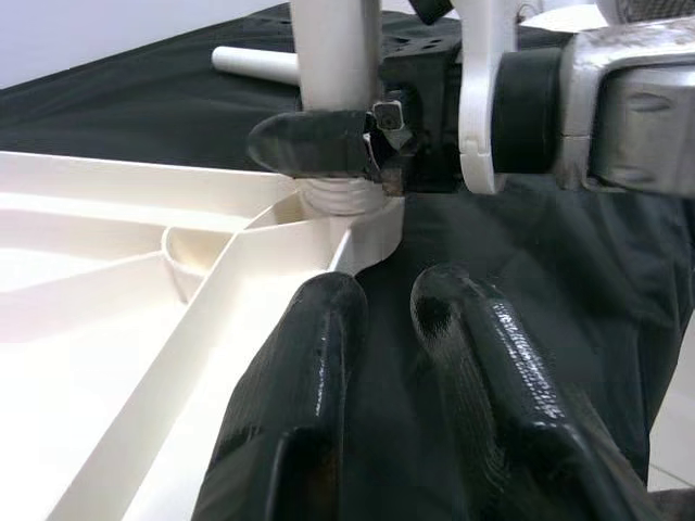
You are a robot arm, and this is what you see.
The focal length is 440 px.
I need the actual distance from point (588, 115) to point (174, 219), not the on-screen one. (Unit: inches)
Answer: About 7.3 inches.
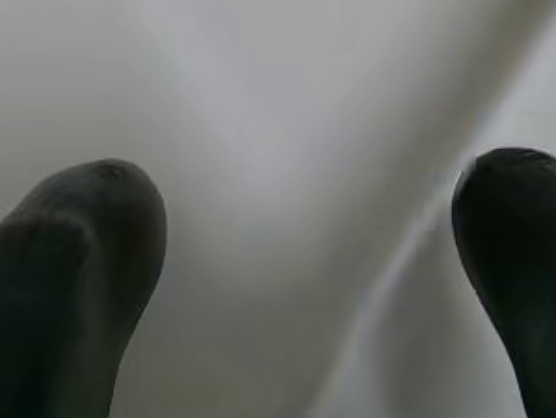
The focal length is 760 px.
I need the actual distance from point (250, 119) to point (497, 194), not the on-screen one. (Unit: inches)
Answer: About 2.4 inches.
